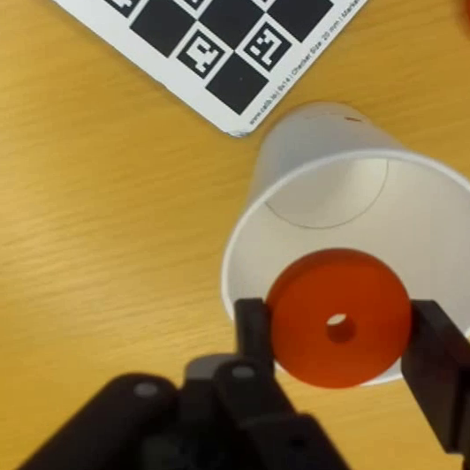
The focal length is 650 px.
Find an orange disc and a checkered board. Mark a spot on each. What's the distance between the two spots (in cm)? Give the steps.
Orange disc: at (337, 300), depth ≈ 16.1 cm
Checkered board: at (220, 4), depth ≈ 26.4 cm
Difference across the image ≈ 11.7 cm
Depth difference = 26.4 − 16.1 = 10.3 cm
Straight-line distance = √(difference across the image² + depth difference²) = √(11.7² + 10.3²) = 15.6 cm
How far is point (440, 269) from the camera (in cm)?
24.0
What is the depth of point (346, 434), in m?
0.387
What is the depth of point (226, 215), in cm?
31.9
